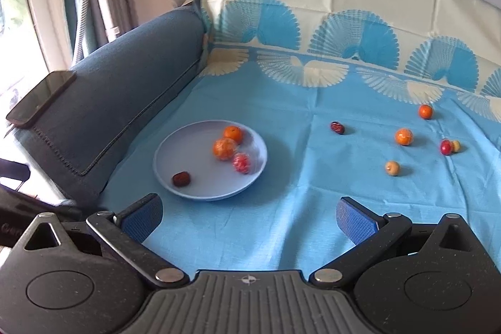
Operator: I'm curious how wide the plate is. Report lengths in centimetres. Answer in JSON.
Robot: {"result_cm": 20.3}
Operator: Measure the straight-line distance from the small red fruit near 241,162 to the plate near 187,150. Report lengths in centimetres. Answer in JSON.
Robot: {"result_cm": 11.8}
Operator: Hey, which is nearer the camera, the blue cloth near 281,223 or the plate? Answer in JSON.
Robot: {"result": "blue cloth"}
